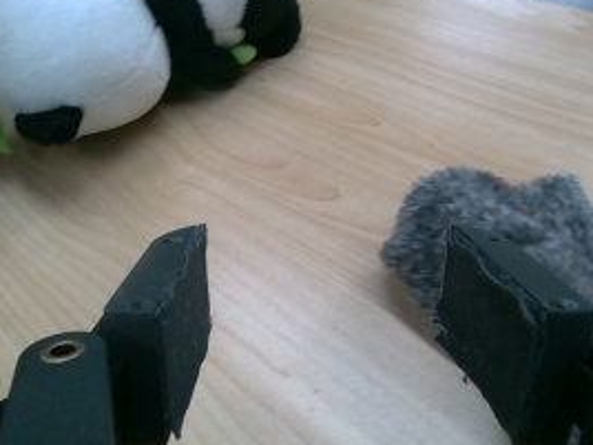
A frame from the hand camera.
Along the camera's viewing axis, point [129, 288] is 3.0 inches out.
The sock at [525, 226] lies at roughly 7.1 inches from the camera.
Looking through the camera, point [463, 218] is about 7.2 inches away.
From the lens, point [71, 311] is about 9.4 inches away.
